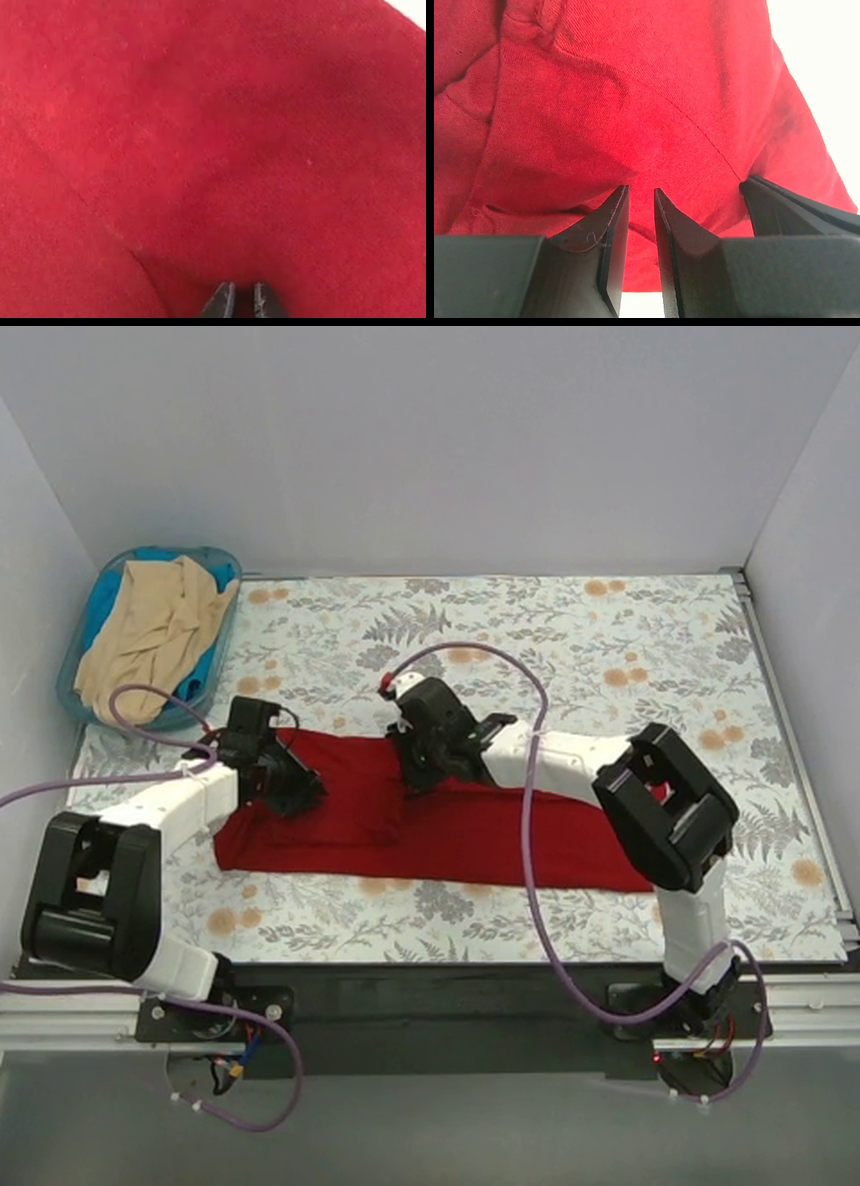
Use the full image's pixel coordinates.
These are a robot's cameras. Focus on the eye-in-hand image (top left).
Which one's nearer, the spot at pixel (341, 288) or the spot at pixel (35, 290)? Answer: The closer one is the spot at pixel (341, 288).
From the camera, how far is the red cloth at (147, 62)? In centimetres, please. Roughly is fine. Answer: The red cloth at (147, 62) sits about 15 centimeters away.
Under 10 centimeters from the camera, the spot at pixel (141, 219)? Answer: Nope
